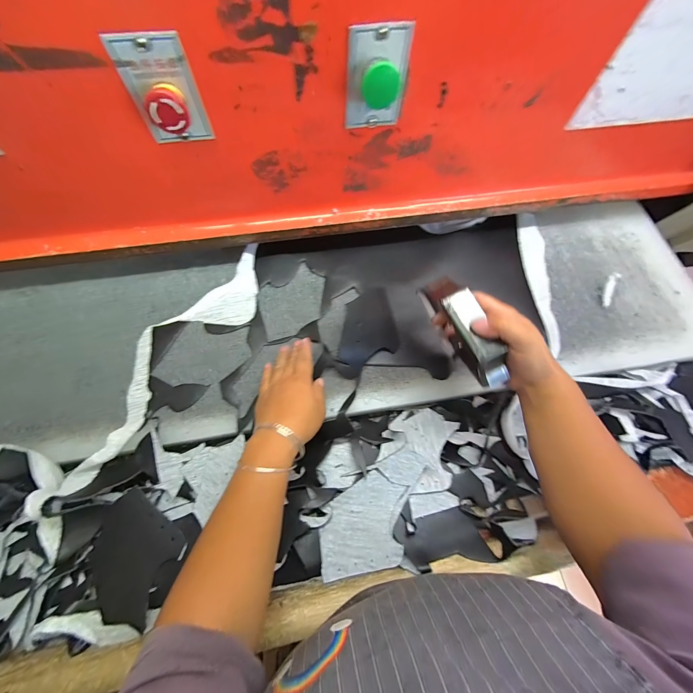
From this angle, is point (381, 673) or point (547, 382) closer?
point (381, 673)

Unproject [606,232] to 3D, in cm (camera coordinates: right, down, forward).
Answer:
(50.1, -22.0, 58.1)

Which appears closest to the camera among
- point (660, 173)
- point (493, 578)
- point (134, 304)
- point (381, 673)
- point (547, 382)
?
point (381, 673)

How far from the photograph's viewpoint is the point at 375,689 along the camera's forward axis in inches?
6.79

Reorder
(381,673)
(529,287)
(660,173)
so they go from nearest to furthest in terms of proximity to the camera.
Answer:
1. (381,673)
2. (529,287)
3. (660,173)

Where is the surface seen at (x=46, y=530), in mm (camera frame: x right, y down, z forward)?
(-336, 205, 337)

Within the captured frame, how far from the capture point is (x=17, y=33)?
9.47 inches

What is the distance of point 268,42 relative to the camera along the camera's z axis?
0.894ft

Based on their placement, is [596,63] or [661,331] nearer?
[596,63]

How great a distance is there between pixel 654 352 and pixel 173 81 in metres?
0.73

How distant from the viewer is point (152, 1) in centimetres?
23.6

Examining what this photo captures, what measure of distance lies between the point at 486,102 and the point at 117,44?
0.38 metres

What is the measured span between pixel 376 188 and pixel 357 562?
499 mm

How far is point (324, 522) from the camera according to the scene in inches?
14.89

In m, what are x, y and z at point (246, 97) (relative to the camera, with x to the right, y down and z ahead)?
(-0.103, -0.256, 0.310)

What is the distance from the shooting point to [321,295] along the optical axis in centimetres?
49.2

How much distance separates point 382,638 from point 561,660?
0.345 ft

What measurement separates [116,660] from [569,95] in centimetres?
81.2

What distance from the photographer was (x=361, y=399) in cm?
43.0

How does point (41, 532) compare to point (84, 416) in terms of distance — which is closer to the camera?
point (41, 532)

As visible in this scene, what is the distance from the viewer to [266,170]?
390 mm

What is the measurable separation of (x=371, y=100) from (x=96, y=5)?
234 millimetres

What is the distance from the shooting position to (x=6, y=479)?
1.172 ft
